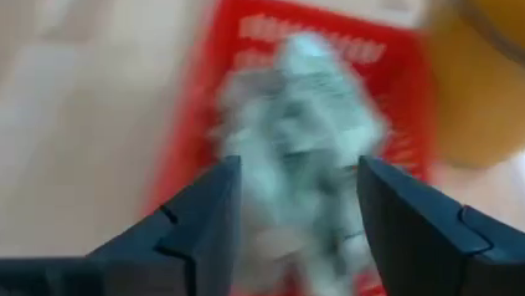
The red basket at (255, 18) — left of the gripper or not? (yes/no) Yes.
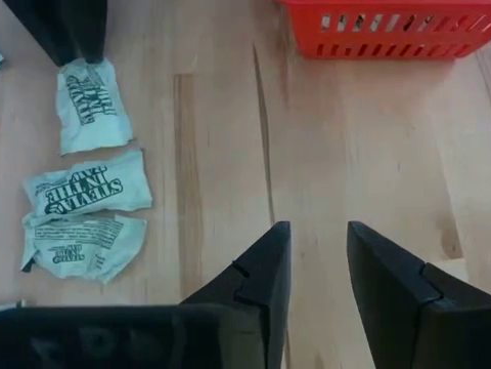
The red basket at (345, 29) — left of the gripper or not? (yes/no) No.
